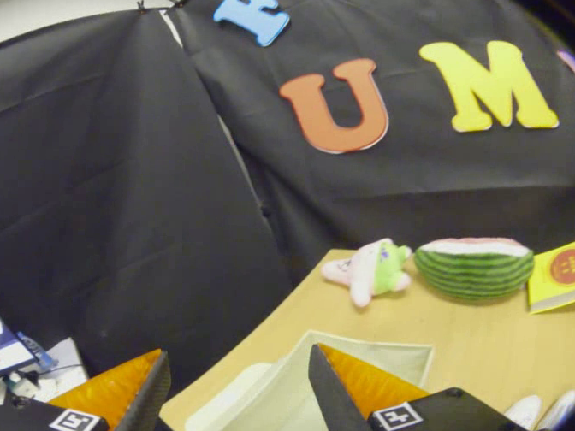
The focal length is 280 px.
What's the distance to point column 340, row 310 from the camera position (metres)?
About 0.643m
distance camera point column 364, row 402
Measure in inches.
About 3.1in
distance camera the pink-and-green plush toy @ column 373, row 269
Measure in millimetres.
About 635mm
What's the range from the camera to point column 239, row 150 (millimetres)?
About 1035mm
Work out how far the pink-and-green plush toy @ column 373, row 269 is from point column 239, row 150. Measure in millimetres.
About 711mm
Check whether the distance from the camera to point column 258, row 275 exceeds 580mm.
Yes
